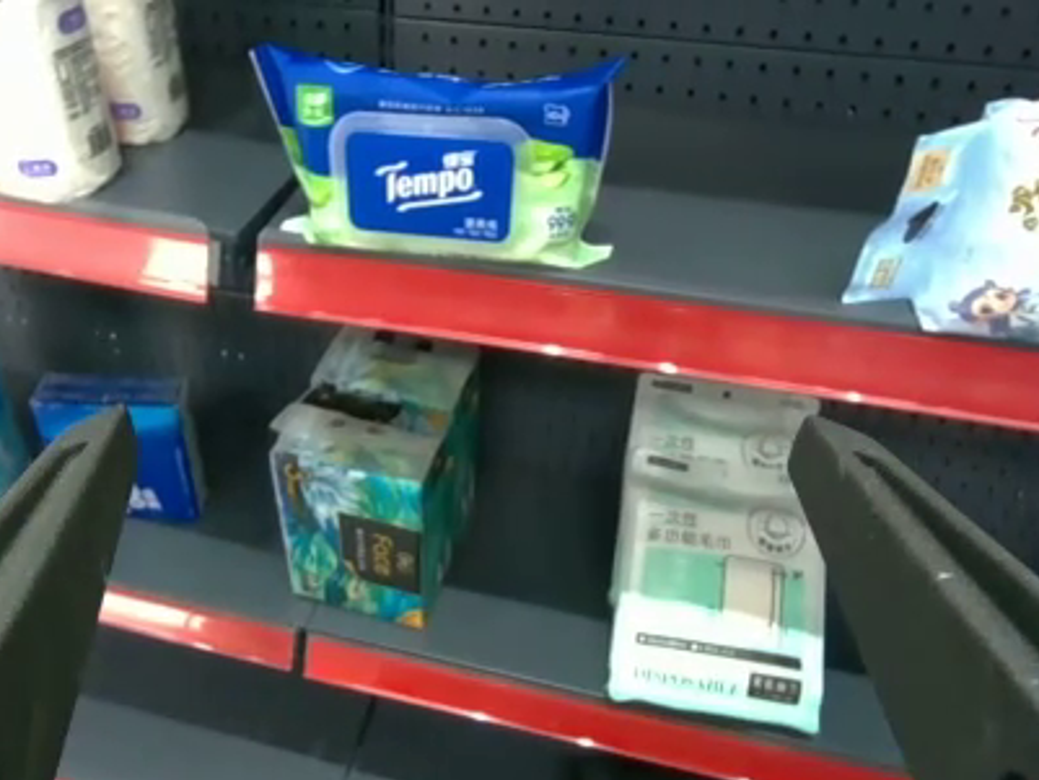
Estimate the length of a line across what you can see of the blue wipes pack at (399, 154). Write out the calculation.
Real span ≈ 17.8 cm
Opposite edges: (289, 150), (603, 164)
Span in pixels = √((603 − 289)² + (164 − 150)²) = 314 px
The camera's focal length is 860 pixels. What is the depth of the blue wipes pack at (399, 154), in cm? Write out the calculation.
Distance = focal length × real span ÷ span in pixels = 860 × 17.8 ÷ 314 = 48.8 cm
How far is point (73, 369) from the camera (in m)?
1.02
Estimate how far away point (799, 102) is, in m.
0.66
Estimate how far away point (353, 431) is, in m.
0.69
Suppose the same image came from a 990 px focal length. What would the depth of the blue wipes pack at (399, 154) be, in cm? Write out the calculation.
Distance = focal length × real span ÷ span in pixels = 990 × 17.8 ÷ 314 = 56.1 cm
